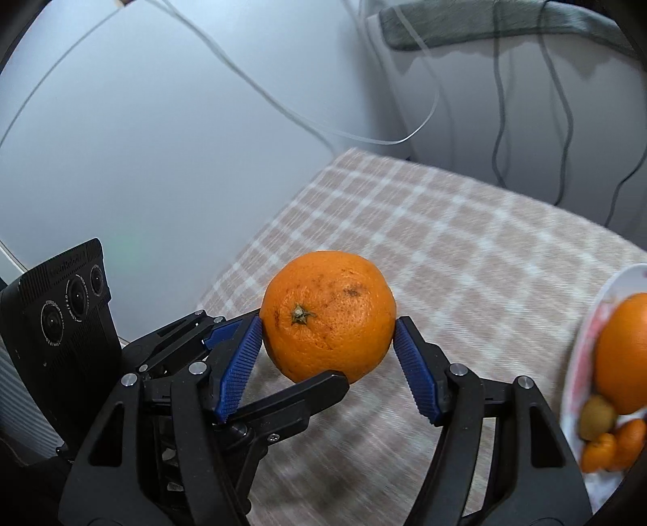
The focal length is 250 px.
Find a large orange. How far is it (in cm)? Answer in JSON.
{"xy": [328, 316], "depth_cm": 10.1}
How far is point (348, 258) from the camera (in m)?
0.123
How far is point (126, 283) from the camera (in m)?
0.247
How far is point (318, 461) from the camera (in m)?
0.137
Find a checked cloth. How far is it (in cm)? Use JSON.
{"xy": [465, 259], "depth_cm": 18.4}
